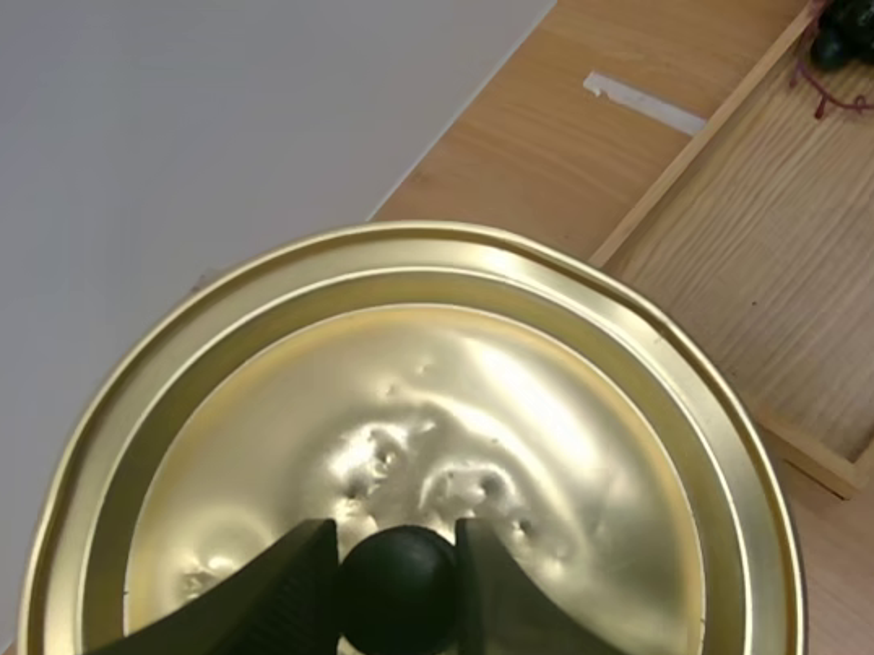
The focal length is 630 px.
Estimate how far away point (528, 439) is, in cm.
14.5
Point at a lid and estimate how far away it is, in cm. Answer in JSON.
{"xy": [376, 377], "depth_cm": 14.9}
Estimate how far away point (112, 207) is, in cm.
28.2
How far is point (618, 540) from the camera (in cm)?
14.0
